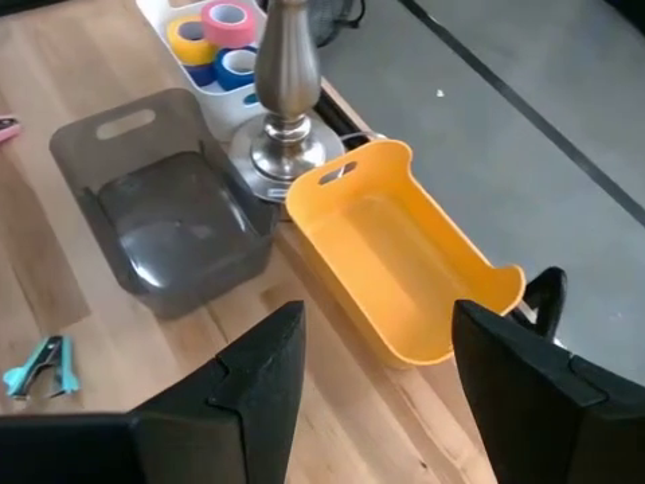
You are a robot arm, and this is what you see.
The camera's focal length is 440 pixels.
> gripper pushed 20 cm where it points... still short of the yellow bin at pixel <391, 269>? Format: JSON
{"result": true}
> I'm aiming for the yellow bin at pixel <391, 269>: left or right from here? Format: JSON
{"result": "right"}
